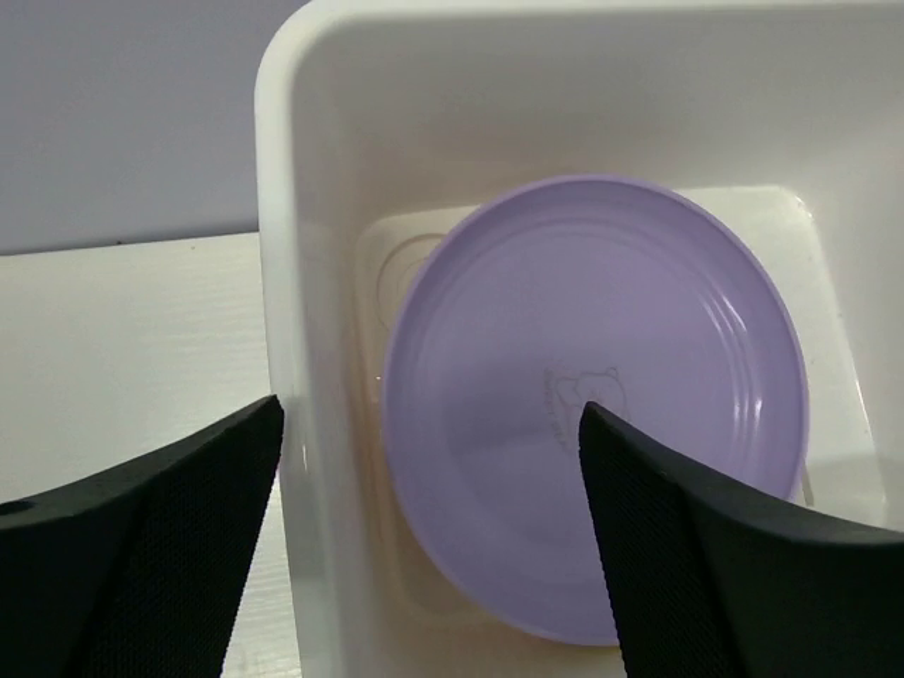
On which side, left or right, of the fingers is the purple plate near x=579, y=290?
right
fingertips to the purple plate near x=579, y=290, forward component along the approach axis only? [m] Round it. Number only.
0.10
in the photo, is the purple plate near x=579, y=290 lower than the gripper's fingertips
no
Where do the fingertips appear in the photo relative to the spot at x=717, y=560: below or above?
above
